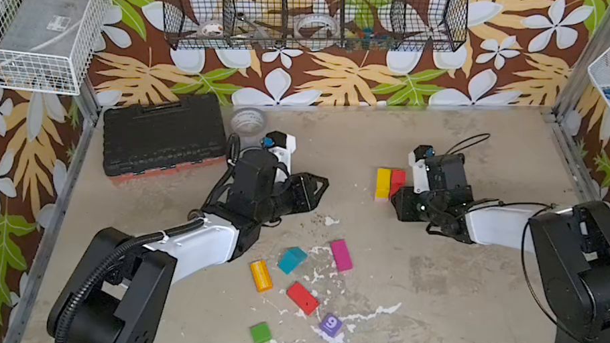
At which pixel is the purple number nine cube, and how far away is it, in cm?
(331, 324), 87.6 cm
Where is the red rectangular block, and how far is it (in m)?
(297, 291), 0.938 m
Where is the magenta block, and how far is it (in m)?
(338, 247), 0.992 m
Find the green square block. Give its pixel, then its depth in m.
(260, 332), 0.880 m
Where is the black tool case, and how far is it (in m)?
(139, 138), 1.131 m
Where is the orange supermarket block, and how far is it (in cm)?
(261, 272), 94.6 cm
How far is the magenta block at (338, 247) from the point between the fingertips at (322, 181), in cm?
15.6
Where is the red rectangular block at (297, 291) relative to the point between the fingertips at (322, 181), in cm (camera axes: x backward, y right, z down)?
-1.4, -4.7, 21.1
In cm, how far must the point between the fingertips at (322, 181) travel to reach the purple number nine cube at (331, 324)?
25.7
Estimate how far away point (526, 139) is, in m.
1.200
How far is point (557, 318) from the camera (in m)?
0.562
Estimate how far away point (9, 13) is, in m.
0.870
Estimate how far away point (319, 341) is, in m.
0.871
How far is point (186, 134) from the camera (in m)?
1.126
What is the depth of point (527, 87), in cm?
122.0
